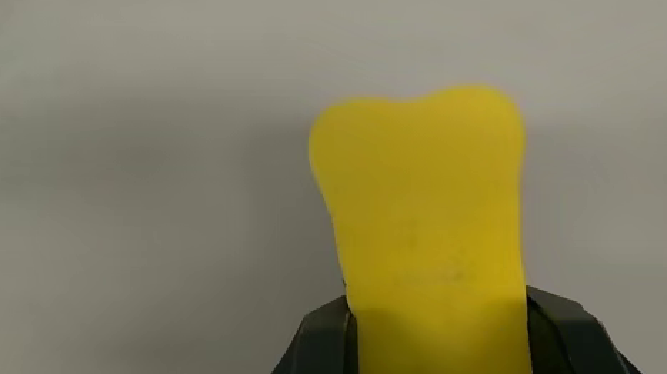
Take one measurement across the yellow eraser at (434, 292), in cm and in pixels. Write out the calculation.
Real size: about 2.7 cm
Edge pixels: (349, 302), (524, 282)
Apparent size = sqrt((524 - 349)^2 + (302 - 282)^2) = 176 px
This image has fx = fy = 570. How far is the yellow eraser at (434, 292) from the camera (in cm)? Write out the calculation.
Distance from the camera = focal length * real size / apparent size = 570 * 2.7 / 176 = 8.7 cm
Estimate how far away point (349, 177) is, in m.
0.089
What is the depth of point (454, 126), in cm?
9.0
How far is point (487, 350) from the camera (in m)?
0.084
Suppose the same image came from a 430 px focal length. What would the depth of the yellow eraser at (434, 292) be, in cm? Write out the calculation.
Distance from the camera = focal length * real size / apparent size = 430 * 2.7 / 176 = 6.6 cm
